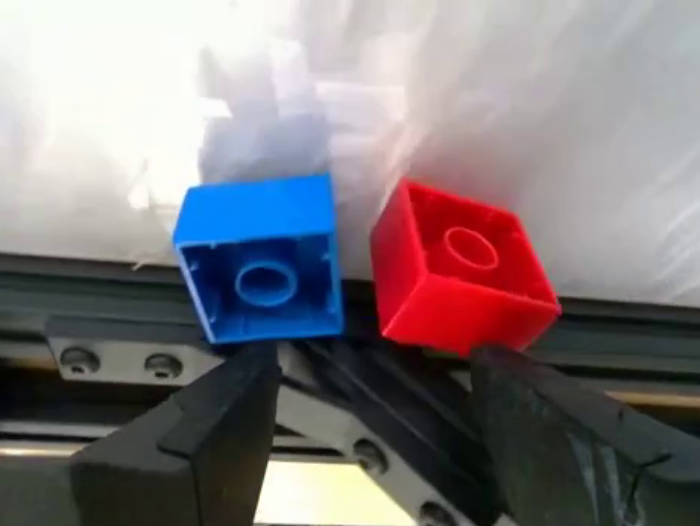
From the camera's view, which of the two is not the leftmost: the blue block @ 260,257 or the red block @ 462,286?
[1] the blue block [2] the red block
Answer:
2
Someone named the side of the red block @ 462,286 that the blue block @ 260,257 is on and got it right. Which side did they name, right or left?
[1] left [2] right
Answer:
1
